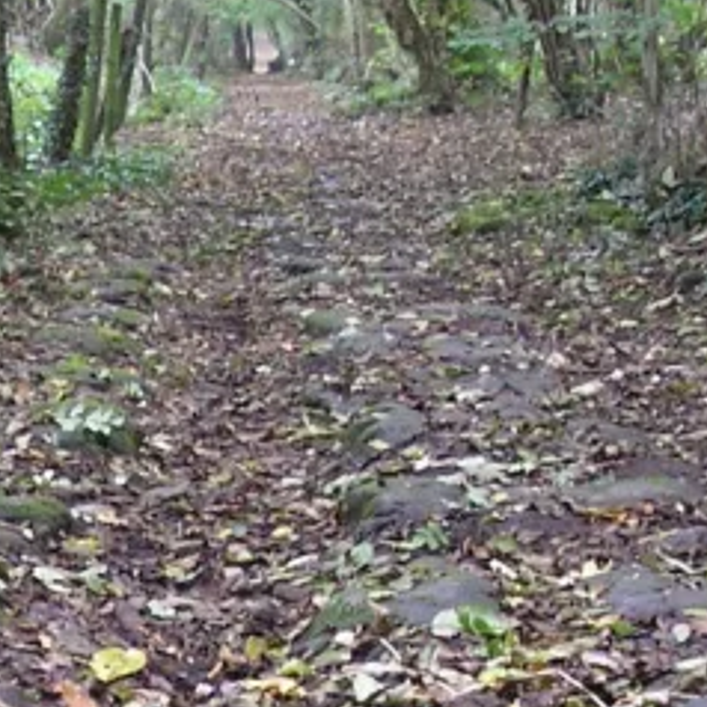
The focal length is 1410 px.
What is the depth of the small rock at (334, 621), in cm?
362.9
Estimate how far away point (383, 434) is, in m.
5.223
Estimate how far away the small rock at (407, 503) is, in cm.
445.1
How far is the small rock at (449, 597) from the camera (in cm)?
367.9
